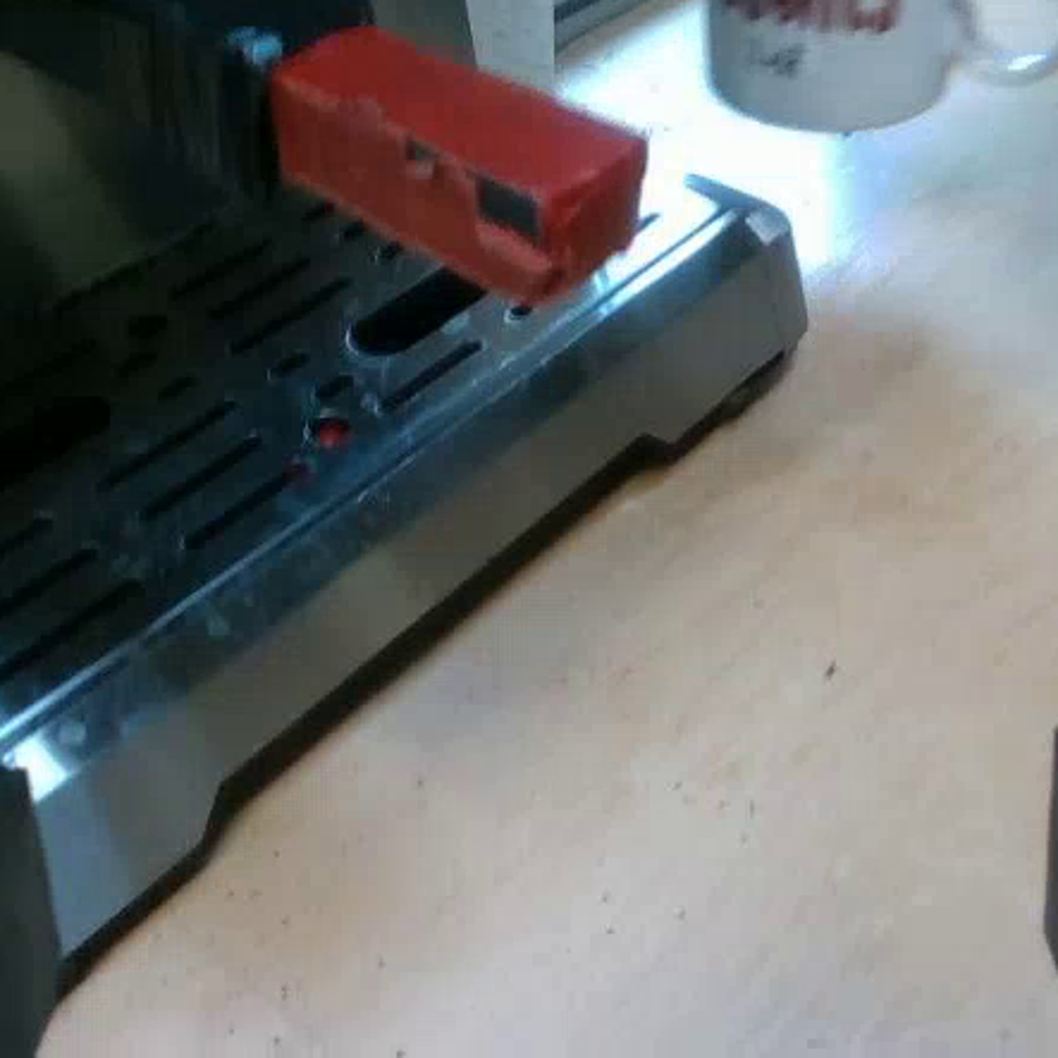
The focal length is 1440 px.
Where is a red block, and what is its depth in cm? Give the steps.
Pixel: (457, 151)
Endpoints: (270, 86), (632, 242)
Size in pixels = √((632 - 270)² + (242 - 86)²) = 394 px
Real size ≈ 5.0 cm
Distance = focal length × real size / size in pixels = 1440 × 5.0 / 394 = 18.3 cm
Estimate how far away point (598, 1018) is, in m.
0.292
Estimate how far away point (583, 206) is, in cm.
16.4
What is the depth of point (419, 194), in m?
0.173
